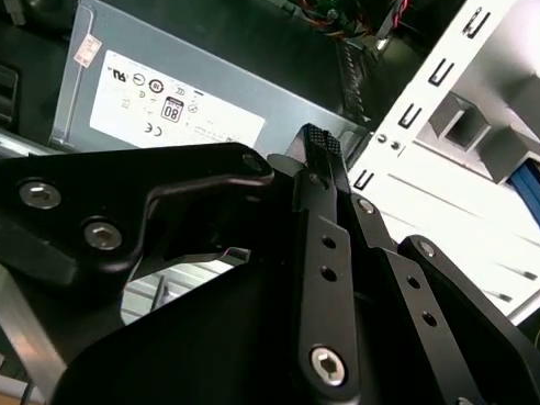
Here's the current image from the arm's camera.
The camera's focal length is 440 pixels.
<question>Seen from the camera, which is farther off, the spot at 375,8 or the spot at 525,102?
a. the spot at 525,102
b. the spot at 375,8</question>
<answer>a. the spot at 525,102</answer>
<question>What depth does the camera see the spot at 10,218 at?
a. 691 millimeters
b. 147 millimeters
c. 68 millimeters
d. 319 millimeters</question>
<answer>c. 68 millimeters</answer>
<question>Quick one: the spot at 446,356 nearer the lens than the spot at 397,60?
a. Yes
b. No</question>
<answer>a. Yes</answer>
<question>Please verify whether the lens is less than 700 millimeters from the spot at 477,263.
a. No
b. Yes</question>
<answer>b. Yes</answer>
